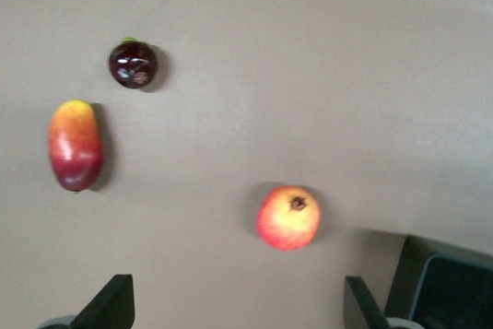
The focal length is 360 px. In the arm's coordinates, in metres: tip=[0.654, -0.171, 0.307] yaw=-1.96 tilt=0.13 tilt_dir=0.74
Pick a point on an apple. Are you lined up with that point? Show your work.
Apple: pixel (289, 215)
Going straight down, the gripper lands at: (278, 206)
Gap right in the picture ~ 0.013 m
Gap up in the picture ~ -0.009 m
Picture right, in the arm's axes = (cos(yaw), sin(yaw)) = (cos(-1.96), sin(-1.96)) = (-0.379, -0.925)
Picture up, in the arm's axes = (-sin(yaw), cos(yaw)) = (0.925, -0.379)
Move = gap right * picture right + gap up * picture up = 0.013 * (-0.379, -0.925) + (-0.009) * (0.925, -0.379) = (-0.013, -0.009) m
Target = tip + move = (0.654, -0.171) + (-0.013, -0.009) = (0.641, -0.180) m
Length of the move = sqrt((-0.013)**2 + (-0.009)**2) = 0.016 m
Lined up (within 0.02 m)? 0.016 < 0.02, so yes
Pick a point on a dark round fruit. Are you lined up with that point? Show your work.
Dark round fruit: pixel (132, 61)
Going straight down, the gripper lands at: (278, 206)
Gap right in the picture ~ -0.179 m
Gap up in the picture ~ 0.178 m
Picture right, in the arm's axes = (cos(yaw), sin(yaw)) = (cos(-1.96), sin(-1.96)) = (-0.379, -0.925)
Picture up, in the arm's axes = (-sin(yaw), cos(yaw)) = (0.925, -0.379)
Move = gap right * picture right + gap up * picture up = -0.179 * (-0.379, -0.925) + 0.178 * (0.925, -0.379) = (0.232, 0.098) m
Target = tip + move = (0.654, -0.171) + (0.232, 0.098) = (0.886, -0.073) m
Length of the move = sqrt(0.232**2 + 0.098**2) = 0.252 m
Lined up (within 0.02 m)? 0.252 >= 0.02, so no
